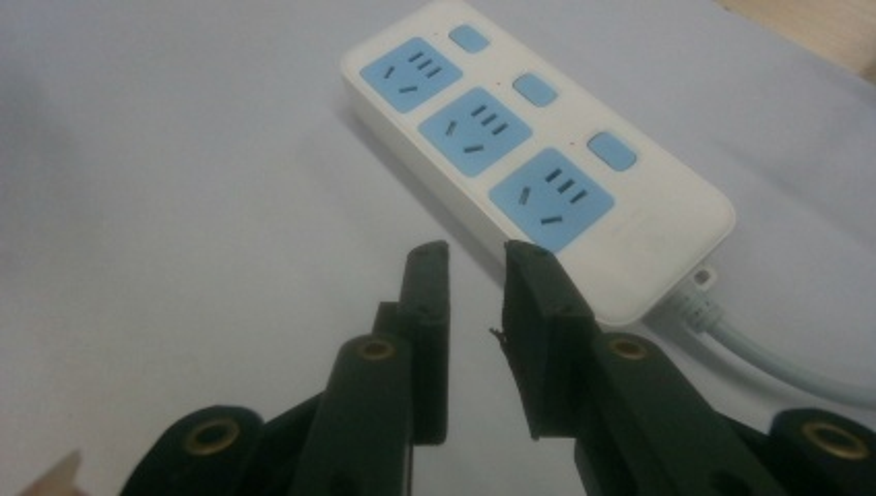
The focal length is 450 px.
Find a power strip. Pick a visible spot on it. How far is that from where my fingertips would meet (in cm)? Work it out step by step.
Where the fingertips would meet: at (472, 273), depth ~ 11.2 cm
Power strip: at (552, 178), depth ~ 16.9 cm
Ahead = object depth - fingertip depth = 16.9 - 11.2 = 5.7 cm
Right of the fingertips ~ 3.5 cm
Down from the fingertips ~ -3.2 cm
Straight-line distance = sqrt(ahead**2 + right**2 + down**2) = sqrt(5.7**2 + 3.5**2 + (-3.2)**2) = 7.4 cm
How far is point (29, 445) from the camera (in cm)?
16.7
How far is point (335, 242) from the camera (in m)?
0.197
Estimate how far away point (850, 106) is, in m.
0.215
